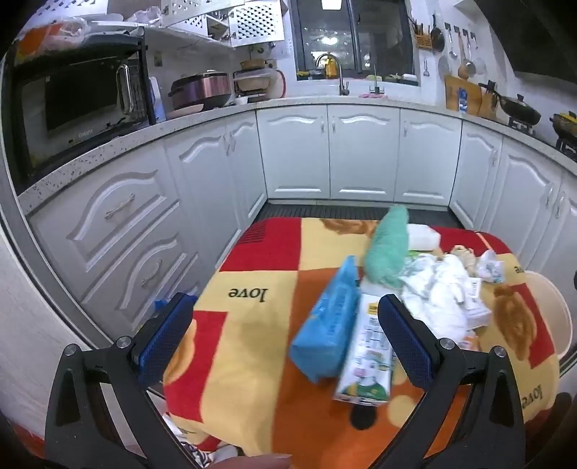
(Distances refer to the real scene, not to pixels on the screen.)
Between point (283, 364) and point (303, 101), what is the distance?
1344 mm

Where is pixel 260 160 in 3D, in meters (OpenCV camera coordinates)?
(-0.165, -0.507, 1.424)

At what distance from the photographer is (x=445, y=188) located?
1.253m

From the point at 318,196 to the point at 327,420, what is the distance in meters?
1.456

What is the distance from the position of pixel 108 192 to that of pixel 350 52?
2.039 metres

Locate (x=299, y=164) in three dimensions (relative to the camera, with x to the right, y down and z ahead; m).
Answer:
(0.090, -0.472, 1.425)

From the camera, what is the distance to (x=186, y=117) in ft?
2.006

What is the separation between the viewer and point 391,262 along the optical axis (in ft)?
0.785

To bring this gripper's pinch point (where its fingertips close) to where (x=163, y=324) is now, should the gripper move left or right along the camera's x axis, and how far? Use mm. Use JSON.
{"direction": "left", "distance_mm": 51}

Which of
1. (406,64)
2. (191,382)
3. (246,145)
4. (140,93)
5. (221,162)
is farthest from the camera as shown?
(406,64)

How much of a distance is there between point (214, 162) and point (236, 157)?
23.7 centimetres

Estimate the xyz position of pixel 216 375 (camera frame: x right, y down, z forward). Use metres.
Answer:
(-0.076, 0.153, 0.201)

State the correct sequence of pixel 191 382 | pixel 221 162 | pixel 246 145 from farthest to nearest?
pixel 246 145 > pixel 221 162 > pixel 191 382

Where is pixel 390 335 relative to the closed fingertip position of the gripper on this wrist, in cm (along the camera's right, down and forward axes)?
(5.0, 1.3, -4.1)

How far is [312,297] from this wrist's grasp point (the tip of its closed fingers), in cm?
16.6

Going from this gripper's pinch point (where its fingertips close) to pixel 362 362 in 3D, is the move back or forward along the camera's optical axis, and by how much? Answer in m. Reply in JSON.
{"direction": "forward", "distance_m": 0.036}

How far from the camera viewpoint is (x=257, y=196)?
1.428m

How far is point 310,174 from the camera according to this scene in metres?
1.449

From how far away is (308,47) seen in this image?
142.6 cm

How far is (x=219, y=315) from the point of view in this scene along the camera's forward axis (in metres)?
0.272

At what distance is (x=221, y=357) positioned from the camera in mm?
220

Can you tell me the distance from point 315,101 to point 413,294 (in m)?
1.275

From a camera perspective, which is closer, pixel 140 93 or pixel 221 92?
pixel 140 93

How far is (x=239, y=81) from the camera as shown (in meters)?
1.412

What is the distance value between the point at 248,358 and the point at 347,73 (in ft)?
6.832

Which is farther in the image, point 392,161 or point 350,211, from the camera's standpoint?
point 350,211

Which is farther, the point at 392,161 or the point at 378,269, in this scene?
the point at 392,161
